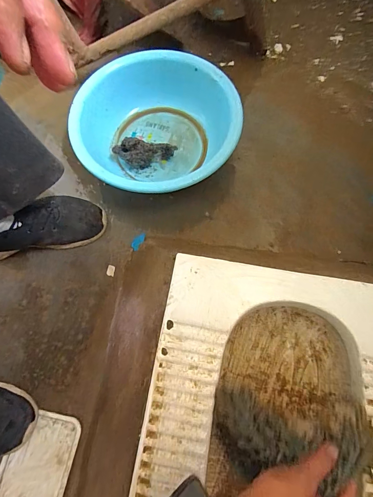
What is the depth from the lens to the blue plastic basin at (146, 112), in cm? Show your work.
Edges: (67, 121), (243, 121)
Actual span across the view ≈ 39.6 cm
Span in the image = 243 - 67 = 176 px
Focal length ≈ 310 px
Distance from the camera = focal length · actual span / span in the image = 310 · 39.6 / 176 = 69.8 cm
